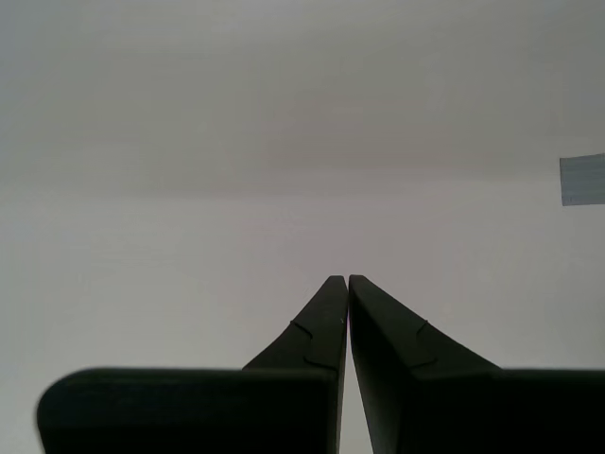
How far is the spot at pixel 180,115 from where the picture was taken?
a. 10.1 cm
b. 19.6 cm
b
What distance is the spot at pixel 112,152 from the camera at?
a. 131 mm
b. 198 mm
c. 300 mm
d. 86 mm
b
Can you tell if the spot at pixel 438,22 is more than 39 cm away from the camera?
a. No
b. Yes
a
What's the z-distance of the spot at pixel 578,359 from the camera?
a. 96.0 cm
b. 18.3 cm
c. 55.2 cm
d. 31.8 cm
b
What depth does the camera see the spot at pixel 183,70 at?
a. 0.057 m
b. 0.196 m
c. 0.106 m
b
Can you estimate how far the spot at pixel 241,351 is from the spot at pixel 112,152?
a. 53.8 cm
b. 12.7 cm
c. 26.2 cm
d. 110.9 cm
b
